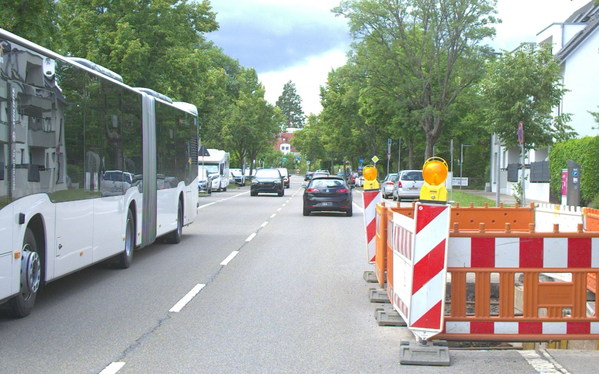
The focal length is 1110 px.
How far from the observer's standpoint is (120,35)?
48075 mm

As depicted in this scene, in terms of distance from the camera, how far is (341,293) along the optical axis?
47.3 ft

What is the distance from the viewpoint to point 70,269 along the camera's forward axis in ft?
41.4

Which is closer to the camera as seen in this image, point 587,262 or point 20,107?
point 587,262

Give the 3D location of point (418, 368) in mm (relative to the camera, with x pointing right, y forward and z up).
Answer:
(948, 8788, -1430)

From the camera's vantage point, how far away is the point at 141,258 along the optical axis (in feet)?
57.6

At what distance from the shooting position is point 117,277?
52.9 ft

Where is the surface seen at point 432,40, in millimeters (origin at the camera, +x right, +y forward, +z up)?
(8857, 73701, 9711)

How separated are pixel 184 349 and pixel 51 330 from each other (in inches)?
69.3

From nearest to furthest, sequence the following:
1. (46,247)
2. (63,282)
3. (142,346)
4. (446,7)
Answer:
(142,346) → (46,247) → (63,282) → (446,7)

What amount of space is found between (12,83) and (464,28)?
198 feet

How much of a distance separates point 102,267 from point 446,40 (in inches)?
2386

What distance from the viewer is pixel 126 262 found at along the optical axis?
17286 mm

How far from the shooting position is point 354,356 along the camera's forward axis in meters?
9.45

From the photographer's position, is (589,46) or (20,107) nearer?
(20,107)

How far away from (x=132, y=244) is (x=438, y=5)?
182ft

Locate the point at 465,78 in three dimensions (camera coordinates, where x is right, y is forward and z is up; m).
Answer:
(10.08, 67.32, 6.57)

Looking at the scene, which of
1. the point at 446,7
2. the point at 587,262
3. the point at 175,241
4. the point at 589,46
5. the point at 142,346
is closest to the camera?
the point at 587,262

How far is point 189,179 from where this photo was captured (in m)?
22.9

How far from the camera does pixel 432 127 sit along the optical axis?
78550 millimetres

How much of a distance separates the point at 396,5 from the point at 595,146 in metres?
28.1

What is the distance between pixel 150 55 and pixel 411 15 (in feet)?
80.3

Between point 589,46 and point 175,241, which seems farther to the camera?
point 589,46
